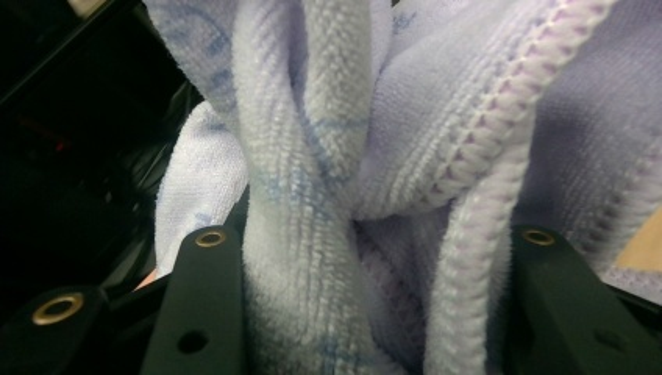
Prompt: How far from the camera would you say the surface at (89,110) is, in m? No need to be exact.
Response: 1.52 m

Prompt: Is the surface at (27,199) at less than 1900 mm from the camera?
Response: yes

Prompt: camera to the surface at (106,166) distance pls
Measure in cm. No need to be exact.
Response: 164 cm

